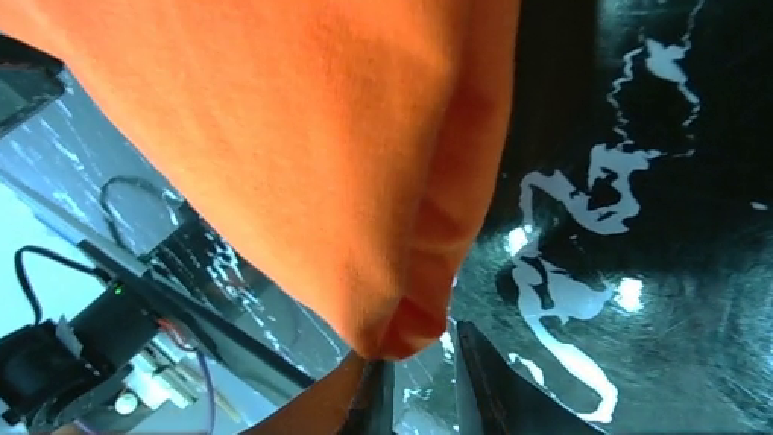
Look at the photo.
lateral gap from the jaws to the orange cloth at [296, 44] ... Left by 0.7 in
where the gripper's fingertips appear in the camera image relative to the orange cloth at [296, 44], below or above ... Below
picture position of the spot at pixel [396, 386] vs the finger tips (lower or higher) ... Lower
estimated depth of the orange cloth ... 3.5 in
